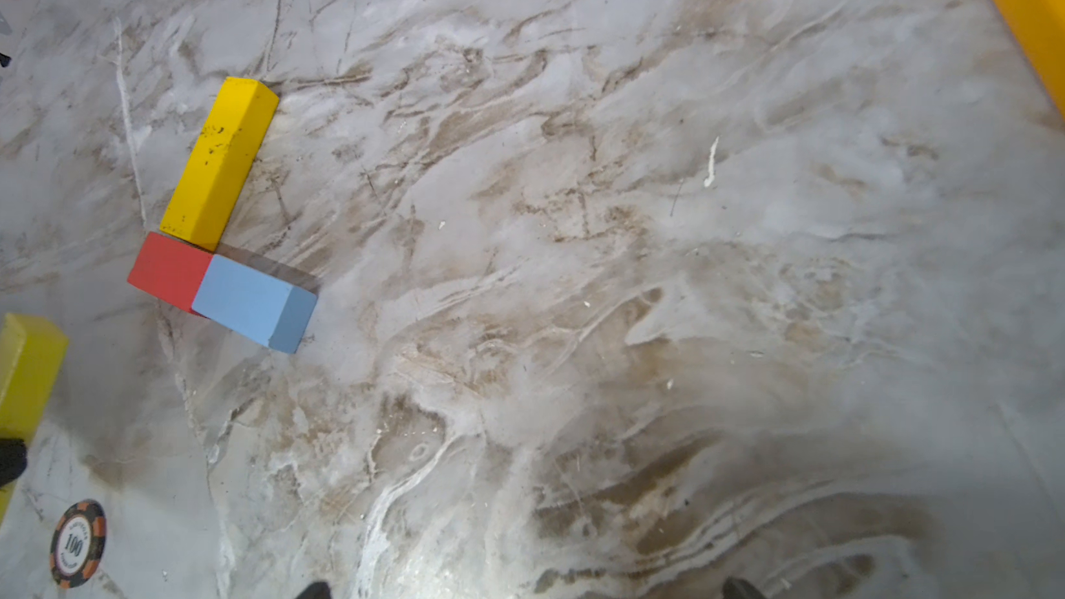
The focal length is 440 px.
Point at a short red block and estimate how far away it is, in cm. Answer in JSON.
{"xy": [170, 266], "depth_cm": 22.5}
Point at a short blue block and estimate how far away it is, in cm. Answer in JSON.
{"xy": [248, 301], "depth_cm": 20.0}
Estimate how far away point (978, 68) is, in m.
0.134
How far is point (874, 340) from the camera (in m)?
0.129
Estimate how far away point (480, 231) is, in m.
0.183
